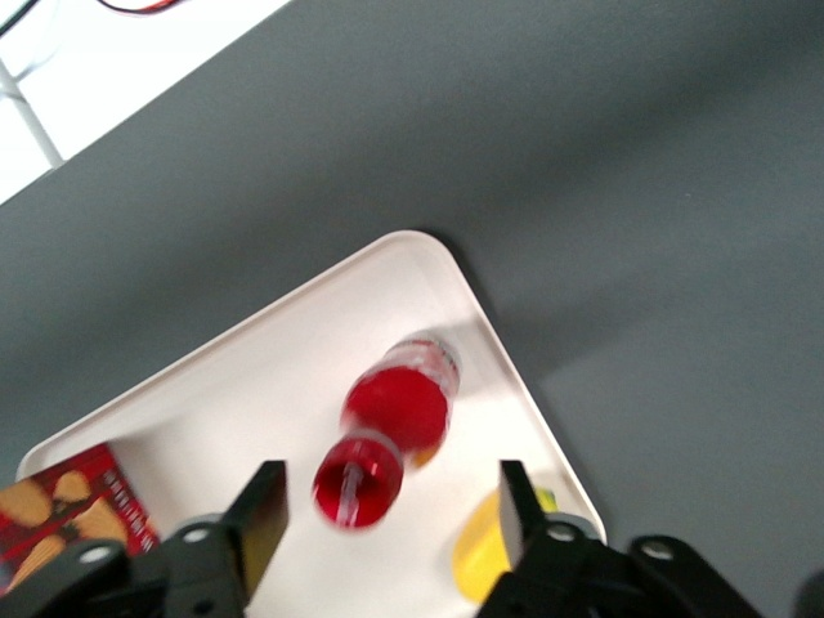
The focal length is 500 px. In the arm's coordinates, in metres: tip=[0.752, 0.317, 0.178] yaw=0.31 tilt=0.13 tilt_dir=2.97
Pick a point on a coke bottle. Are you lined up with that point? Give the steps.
Coke bottle: at (393, 412)
Going straight down, the gripper lands at: (396, 457)
Error right in the picture ≈ -0.006 m
Error up in the picture ≈ 0.007 m
Picture right, in the arm's axes = (cos(yaw), sin(yaw)) = (cos(0.31), sin(0.31)) = (0.952, 0.305)
Picture up, in the arm's axes = (-sin(yaw), cos(yaw)) = (-0.305, 0.952)
Move = error right * picture right + error up * picture up = -0.006 * (0.952, 0.305) + 0.007 * (-0.305, 0.952) = (-0.008, 0.005) m
Goal = tip + move = (0.752, 0.317) + (-0.008, 0.005) = (0.744, 0.322) m
Length of the move = sqrt((-0.008)^2 + 0.005^2) = 0.009 m
Lined up (within 0.02 m)? 0.009 < 0.02, so yes
